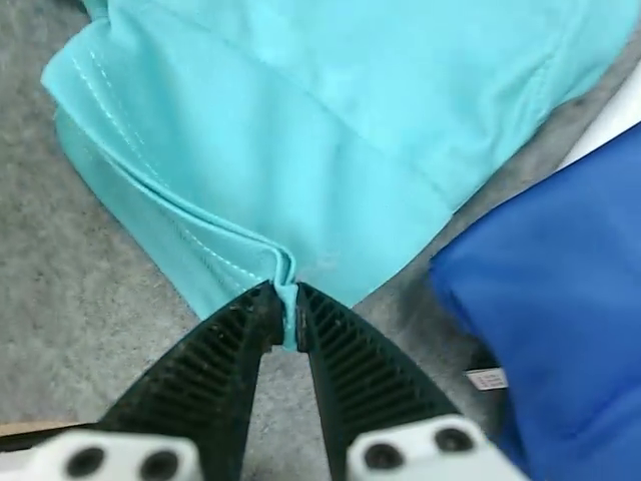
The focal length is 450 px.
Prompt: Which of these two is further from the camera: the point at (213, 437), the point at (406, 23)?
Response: The point at (406, 23)

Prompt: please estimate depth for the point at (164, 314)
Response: 19.4 cm

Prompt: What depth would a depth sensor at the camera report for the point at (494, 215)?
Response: 16.8 cm

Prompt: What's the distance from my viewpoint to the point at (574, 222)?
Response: 16.4 cm

